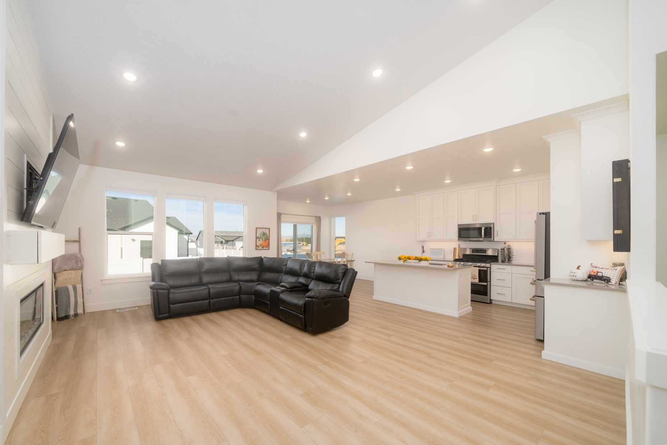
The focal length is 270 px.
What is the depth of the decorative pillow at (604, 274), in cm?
283.6
